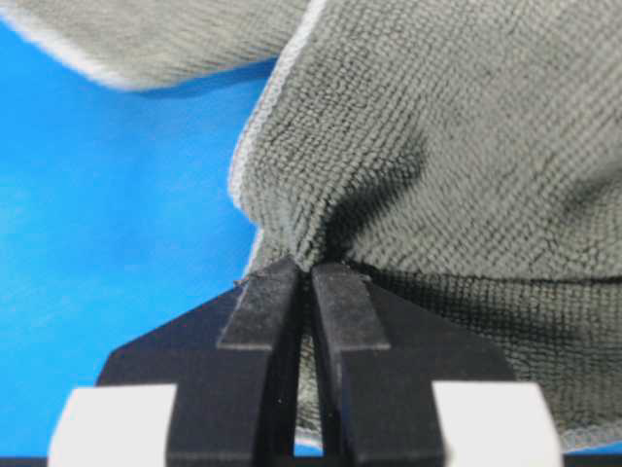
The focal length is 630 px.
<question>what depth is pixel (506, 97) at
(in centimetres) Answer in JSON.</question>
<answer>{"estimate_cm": 16}</answer>
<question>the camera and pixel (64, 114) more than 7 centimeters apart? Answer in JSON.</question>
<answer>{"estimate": true}</answer>
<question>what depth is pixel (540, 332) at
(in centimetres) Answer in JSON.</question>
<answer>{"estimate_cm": 17}</answer>
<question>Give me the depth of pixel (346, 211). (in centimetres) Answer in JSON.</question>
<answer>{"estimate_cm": 16}</answer>
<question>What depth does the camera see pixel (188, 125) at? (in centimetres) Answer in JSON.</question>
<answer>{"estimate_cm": 17}</answer>
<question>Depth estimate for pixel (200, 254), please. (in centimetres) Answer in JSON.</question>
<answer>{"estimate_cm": 17}</answer>
